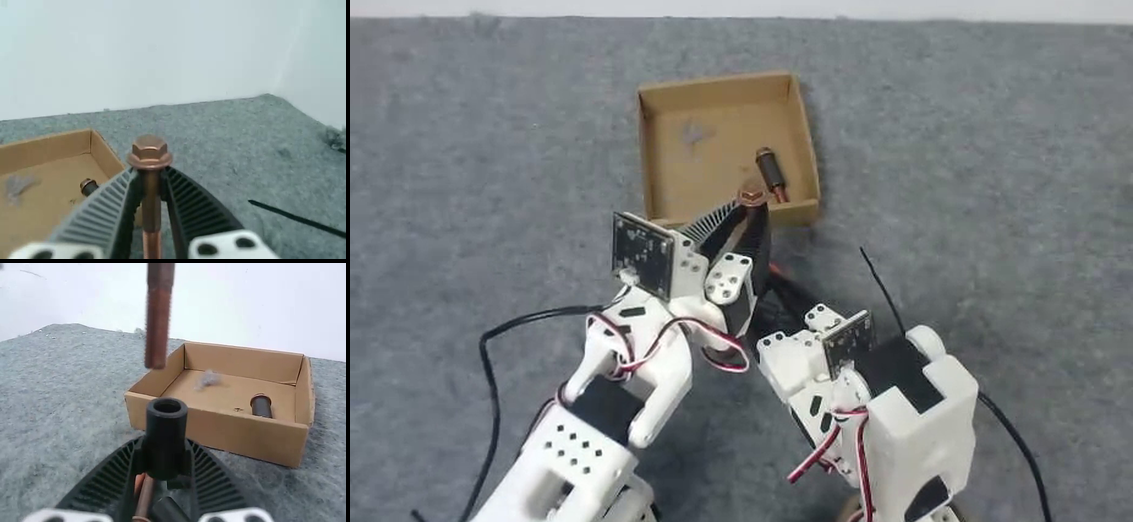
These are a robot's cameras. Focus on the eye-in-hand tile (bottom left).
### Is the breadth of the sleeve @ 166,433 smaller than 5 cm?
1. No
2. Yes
2. Yes

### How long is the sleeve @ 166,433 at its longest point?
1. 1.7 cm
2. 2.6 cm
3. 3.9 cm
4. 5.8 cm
3. 3.9 cm

